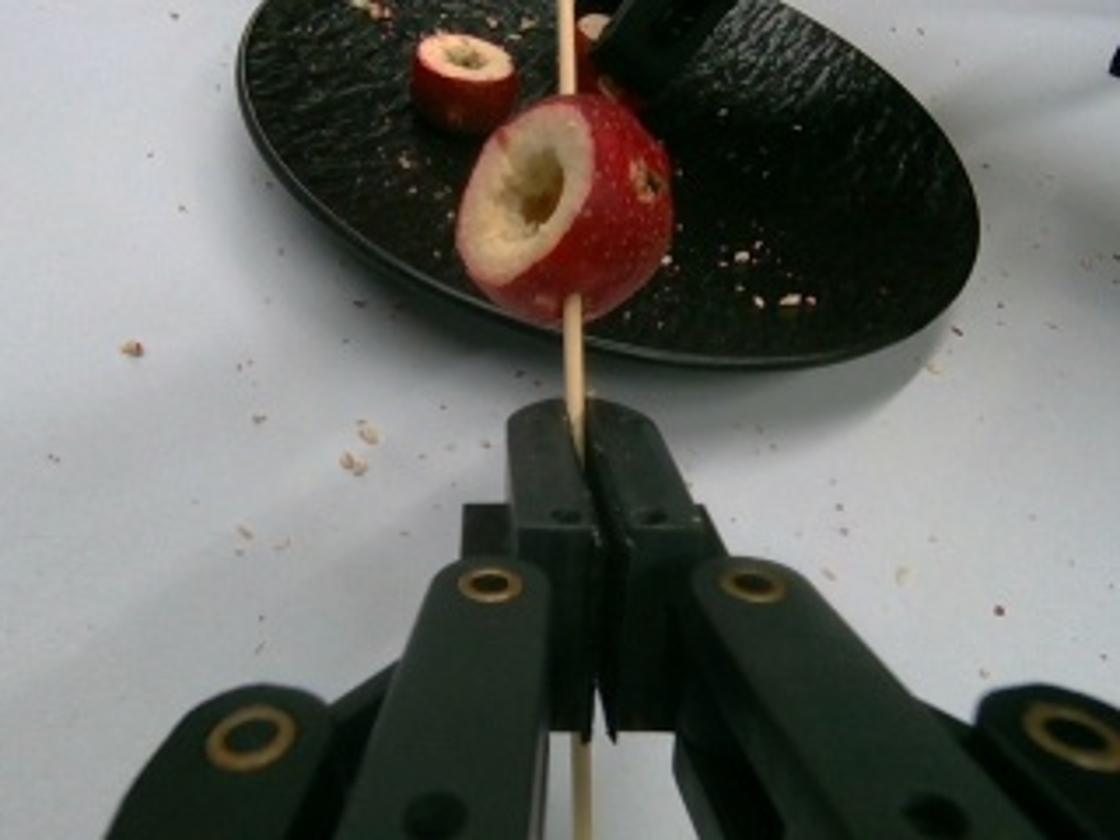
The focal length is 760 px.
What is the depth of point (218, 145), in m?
0.207
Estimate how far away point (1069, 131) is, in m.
0.304
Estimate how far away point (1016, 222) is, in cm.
25.5
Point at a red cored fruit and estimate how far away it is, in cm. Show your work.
Location: (568, 201)
Endpoints: (485, 293), (646, 132)
Size in pixels = √((646 - 485)² + (293 - 132)²) = 228 px
Actual size ≈ 2.7 cm
Depth = focal length × actual size / size in pixels = 760 × 2.7 / 228 = 9.0 cm
